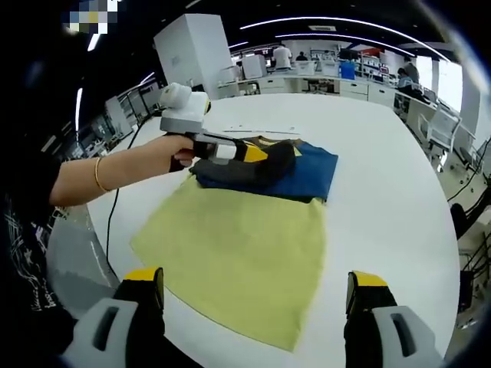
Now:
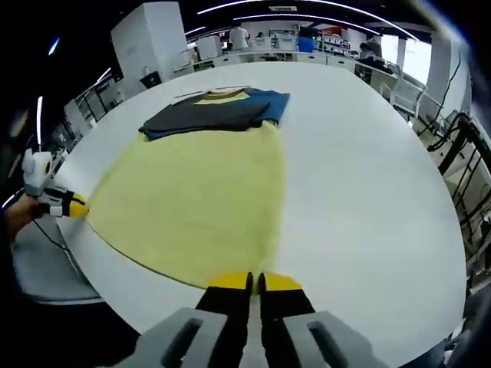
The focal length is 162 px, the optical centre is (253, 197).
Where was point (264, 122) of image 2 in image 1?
[313, 199]
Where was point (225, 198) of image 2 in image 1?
[274, 278]
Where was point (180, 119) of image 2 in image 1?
[232, 169]
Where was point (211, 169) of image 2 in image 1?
[263, 245]
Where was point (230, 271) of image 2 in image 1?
[270, 331]
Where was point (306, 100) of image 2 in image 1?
[352, 165]
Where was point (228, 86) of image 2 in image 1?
[277, 129]
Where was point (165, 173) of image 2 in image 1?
[220, 237]
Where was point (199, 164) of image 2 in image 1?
[252, 237]
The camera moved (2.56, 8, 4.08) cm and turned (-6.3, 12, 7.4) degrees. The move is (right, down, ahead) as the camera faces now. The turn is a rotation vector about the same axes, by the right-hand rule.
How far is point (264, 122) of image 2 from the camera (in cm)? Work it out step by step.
In image 1: (313, 199)
Lens distortion: too large to triangulate
Estimated depth ≈ 22.9 cm
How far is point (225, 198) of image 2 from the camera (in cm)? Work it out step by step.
In image 1: (274, 278)
Lens distortion: too large to triangulate
Estimated depth ≈ 16.1 cm
